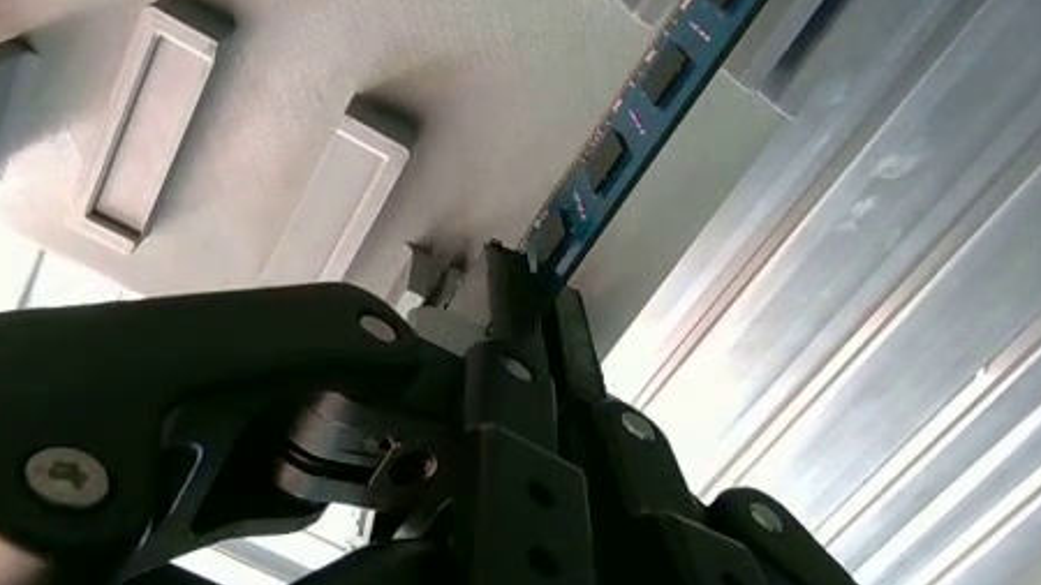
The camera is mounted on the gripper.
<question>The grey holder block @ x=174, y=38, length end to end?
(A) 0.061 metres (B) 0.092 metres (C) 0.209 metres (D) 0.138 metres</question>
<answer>A</answer>
